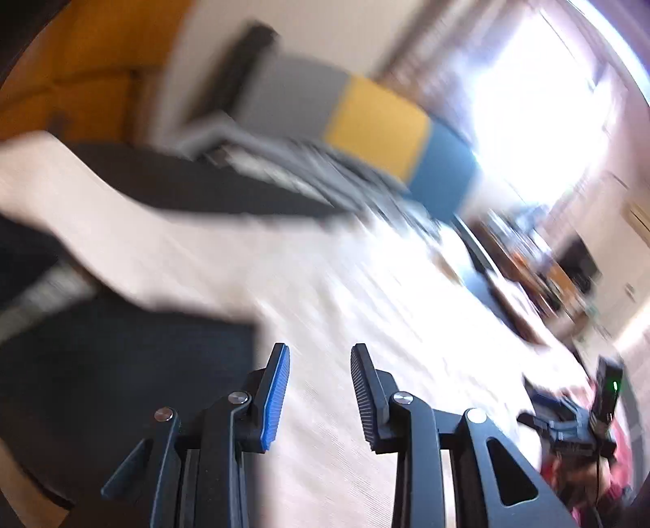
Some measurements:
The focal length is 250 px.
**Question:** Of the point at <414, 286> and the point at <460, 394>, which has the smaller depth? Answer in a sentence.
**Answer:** In this photo, of the point at <414, 286> and the point at <460, 394>, the one closer to the camera is the point at <460, 394>.

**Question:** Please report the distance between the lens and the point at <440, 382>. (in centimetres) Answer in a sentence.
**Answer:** The distance from the camera to the point at <440, 382> is 23.5 centimetres.

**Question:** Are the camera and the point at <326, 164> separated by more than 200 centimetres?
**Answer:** no

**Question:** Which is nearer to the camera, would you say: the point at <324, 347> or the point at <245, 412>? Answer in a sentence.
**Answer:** Checking the point at <324, 347> against the point at <245, 412>, the one with less depth is the point at <245, 412>.

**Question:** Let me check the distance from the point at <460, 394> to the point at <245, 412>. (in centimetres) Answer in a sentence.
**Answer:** The 3D distance between the point at <460, 394> and the point at <245, 412> comes to 26.1 centimetres.

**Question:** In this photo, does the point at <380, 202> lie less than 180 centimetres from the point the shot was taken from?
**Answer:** yes

